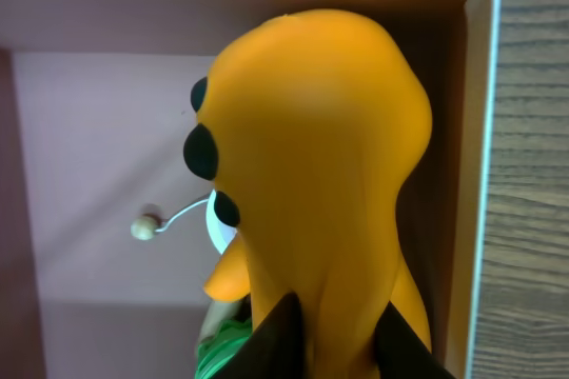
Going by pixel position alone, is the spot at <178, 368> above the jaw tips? no
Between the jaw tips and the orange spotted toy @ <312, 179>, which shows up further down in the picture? the jaw tips
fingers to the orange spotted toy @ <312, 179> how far approx 4.2 centimetres
